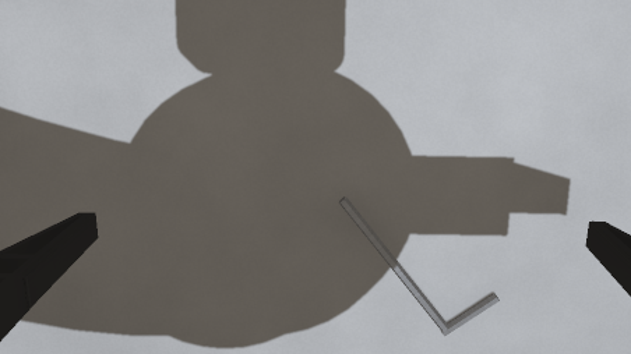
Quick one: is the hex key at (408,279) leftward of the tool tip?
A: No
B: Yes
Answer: A
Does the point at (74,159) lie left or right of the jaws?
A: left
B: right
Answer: A
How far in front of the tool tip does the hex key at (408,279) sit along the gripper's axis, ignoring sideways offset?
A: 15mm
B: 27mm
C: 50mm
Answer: C
